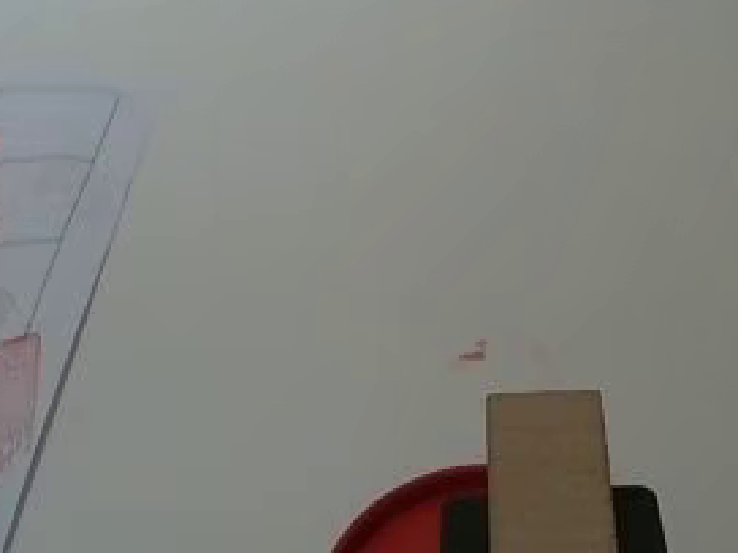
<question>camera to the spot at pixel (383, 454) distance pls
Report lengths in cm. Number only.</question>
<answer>24.9</answer>
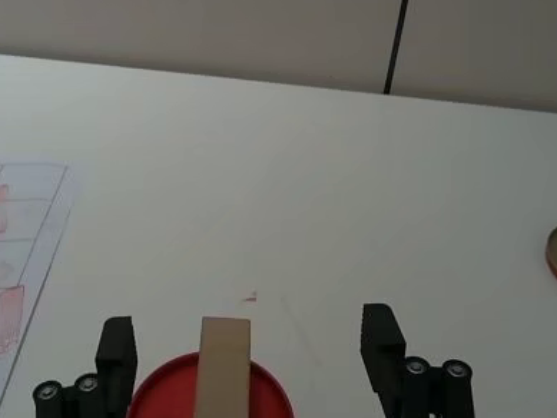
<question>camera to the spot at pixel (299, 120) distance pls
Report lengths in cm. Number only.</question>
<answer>39.3</answer>
